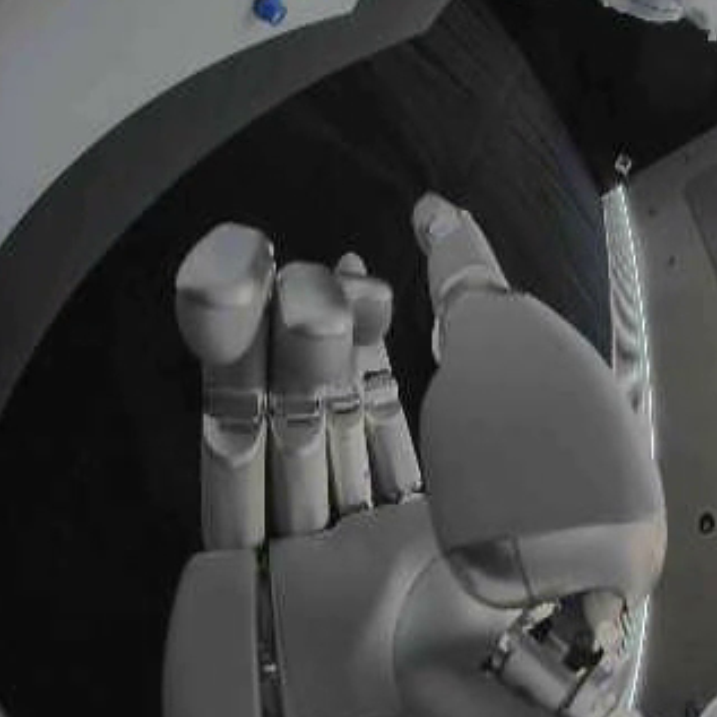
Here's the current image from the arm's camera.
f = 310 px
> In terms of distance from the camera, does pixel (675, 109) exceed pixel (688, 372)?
yes
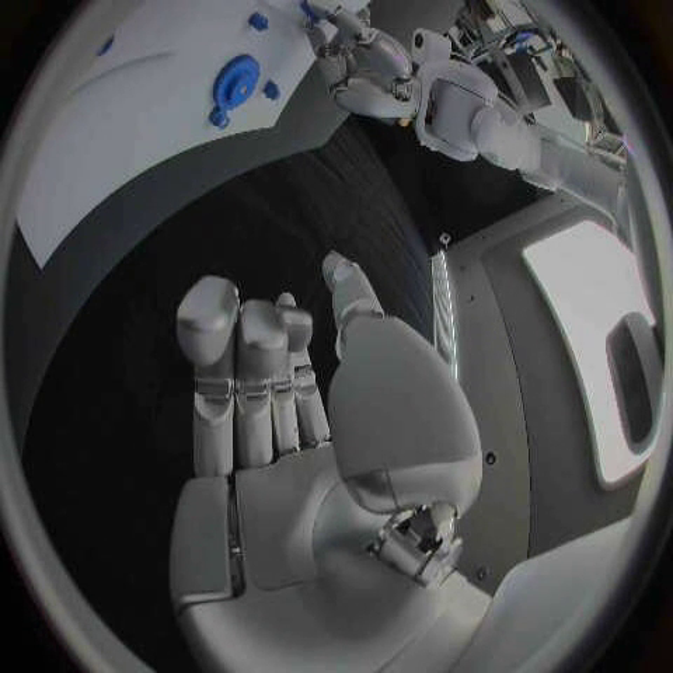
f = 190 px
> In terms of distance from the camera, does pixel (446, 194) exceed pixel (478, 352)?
yes
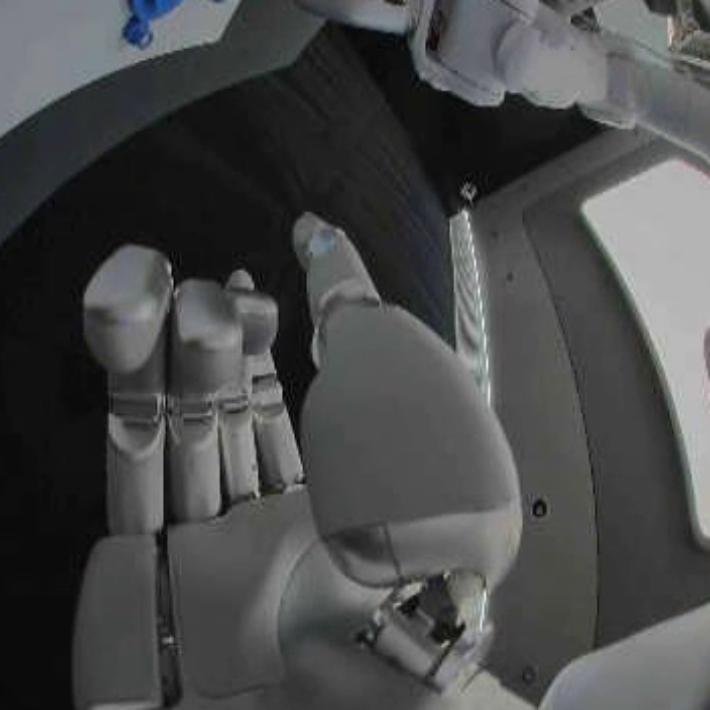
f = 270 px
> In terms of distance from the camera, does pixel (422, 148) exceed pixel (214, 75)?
yes
